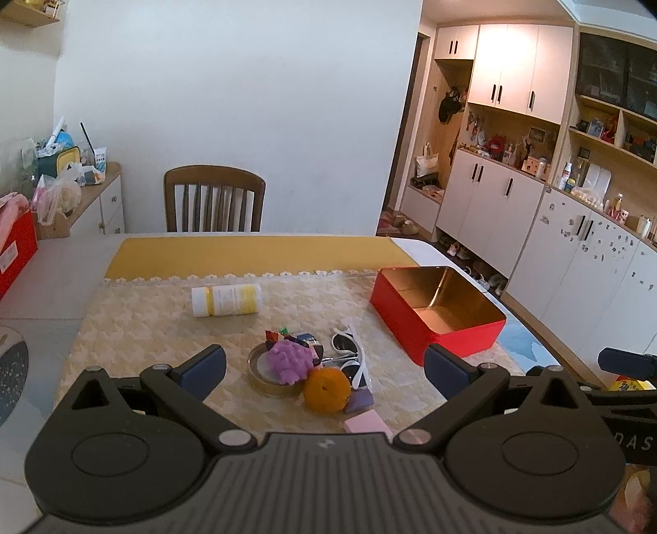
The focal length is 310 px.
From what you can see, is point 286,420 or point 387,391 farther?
point 387,391

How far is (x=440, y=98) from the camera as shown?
109.11 inches

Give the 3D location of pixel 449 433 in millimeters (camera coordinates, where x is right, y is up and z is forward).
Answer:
(29, -37, 60)

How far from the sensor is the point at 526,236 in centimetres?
190.5

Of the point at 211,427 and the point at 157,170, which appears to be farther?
the point at 157,170

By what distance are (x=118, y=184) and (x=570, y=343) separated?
8.860 ft

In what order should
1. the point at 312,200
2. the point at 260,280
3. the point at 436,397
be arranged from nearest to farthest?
the point at 436,397 → the point at 260,280 → the point at 312,200

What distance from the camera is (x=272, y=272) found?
1.910 feet

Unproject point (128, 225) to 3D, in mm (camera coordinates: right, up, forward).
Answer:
(-886, 222, 1169)

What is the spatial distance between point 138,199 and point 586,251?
2.527 metres

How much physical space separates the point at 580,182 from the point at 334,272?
7.139 feet

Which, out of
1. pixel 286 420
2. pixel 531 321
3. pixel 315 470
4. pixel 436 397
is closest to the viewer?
pixel 315 470

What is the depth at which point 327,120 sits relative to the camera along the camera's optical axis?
1267 mm

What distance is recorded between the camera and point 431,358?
0.443 ft

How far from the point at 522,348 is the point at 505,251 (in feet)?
6.380

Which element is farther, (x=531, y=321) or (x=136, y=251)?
(x=531, y=321)

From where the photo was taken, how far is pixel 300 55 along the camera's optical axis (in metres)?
1.058

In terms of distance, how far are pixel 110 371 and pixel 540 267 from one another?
92.73 inches

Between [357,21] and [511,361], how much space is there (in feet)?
4.662

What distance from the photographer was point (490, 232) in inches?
88.12

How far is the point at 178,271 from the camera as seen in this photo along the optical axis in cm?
53.0

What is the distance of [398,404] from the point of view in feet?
1.180

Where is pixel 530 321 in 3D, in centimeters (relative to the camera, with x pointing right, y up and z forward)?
(152.0, -34.6, 188.4)
